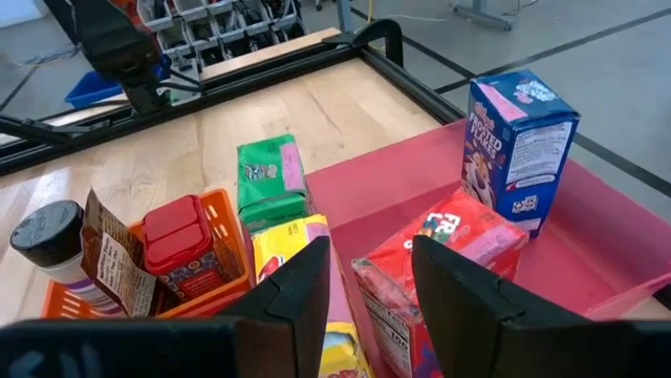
**Question:** Determine the lateral and vertical displacement of the end effector required to align it with the blue box at column 522, row 121 in the gripper frame. Give it in centimetres. A rough figure will do. Digits only. Use signs: + is right and down.
**Answer:** [10, -2]

**Question:** Would a 5.7 cm advance of the TCP along its approach vector fall short of the red-lidded jar at column 190, row 258?
**Answer:** Yep.

**Question:** Needed: the hand-frame displacement taking the fingertips to the red tray at column 594, row 261. Give it in centimetres. A rough figure will do. Digits only. Count right and down and forward as positive.
**Answer:** [19, 8, 13]

**Question:** The red-lidded jar at column 190, row 258 is on the left or the right of the end effector?
**Answer:** left

**Question:** How far left or right should I steer the arm to line up with the red box at column 459, row 222? Give it in centimetres. A rough figure will do. Digits only. Use signs: + is right.
**Answer:** 5

**Question:** How far is it, along the gripper's heading, from the fingertips to the red box at column 459, row 222? Give it in centimetres. A rough figure will do. Digits only.
**Answer:** 5

